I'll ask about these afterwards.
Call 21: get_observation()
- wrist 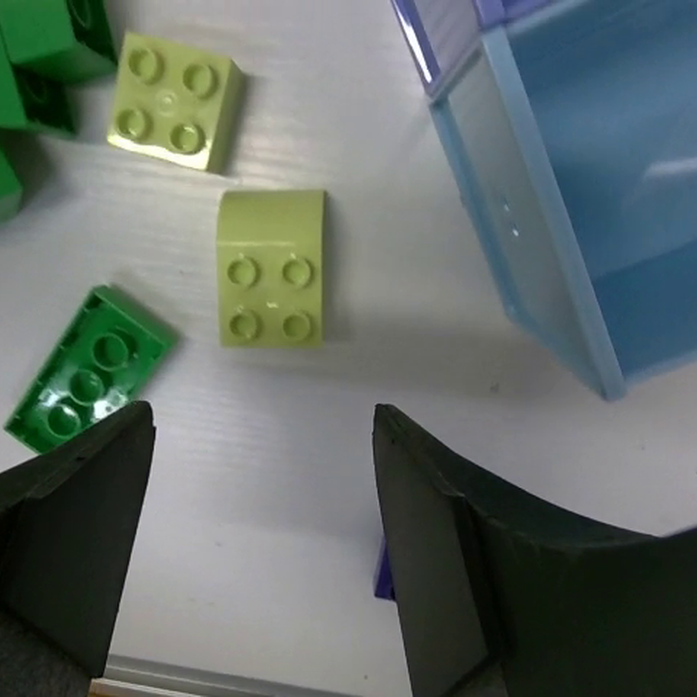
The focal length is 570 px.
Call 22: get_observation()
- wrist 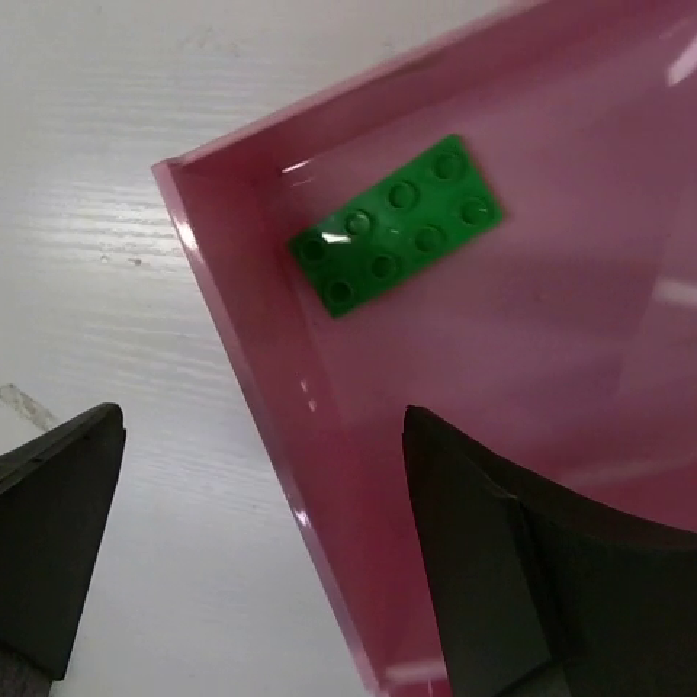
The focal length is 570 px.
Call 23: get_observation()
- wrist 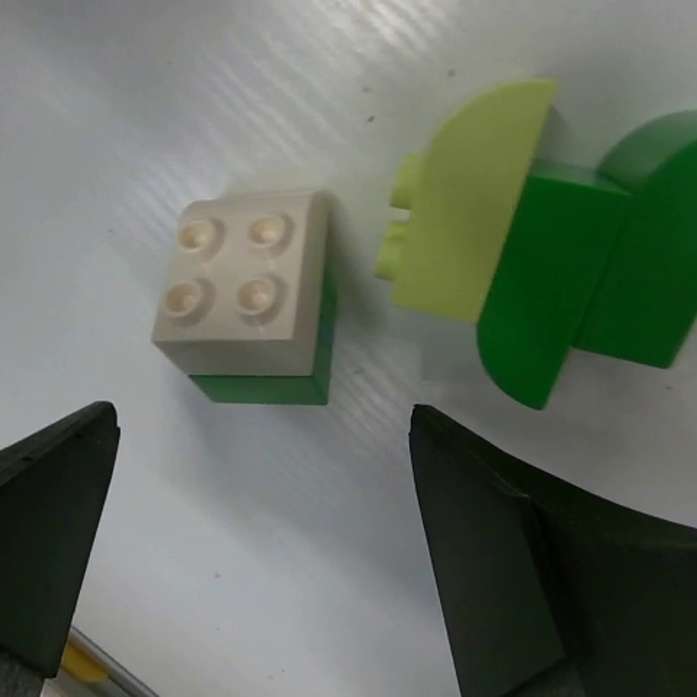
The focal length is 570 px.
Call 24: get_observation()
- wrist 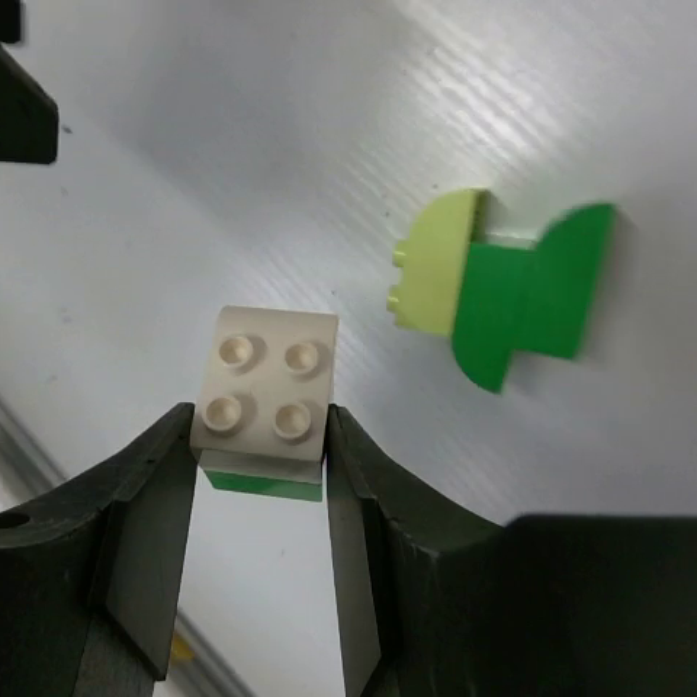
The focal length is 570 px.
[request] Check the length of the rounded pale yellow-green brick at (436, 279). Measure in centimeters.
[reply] 4.4 centimeters
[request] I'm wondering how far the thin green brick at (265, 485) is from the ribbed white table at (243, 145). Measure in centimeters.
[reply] 14.5 centimeters
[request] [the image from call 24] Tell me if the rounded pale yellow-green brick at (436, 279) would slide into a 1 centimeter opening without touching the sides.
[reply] nope
